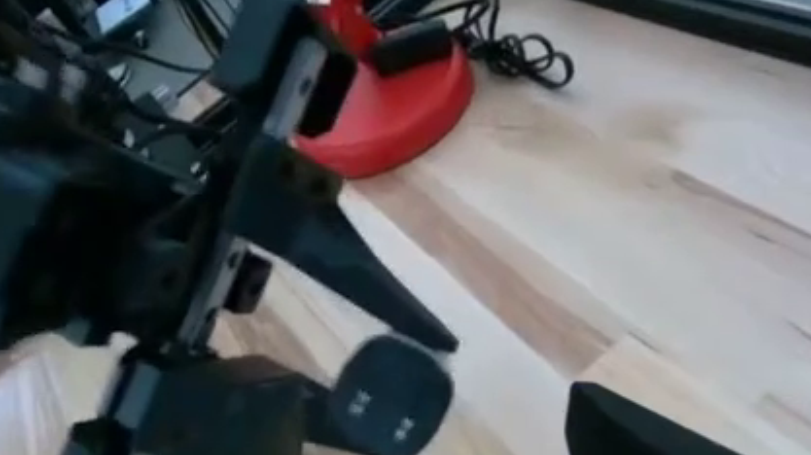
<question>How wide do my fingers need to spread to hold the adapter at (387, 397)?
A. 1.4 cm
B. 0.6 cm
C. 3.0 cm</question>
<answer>C</answer>
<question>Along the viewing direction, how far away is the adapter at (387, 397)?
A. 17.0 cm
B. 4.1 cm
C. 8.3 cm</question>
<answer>A</answer>
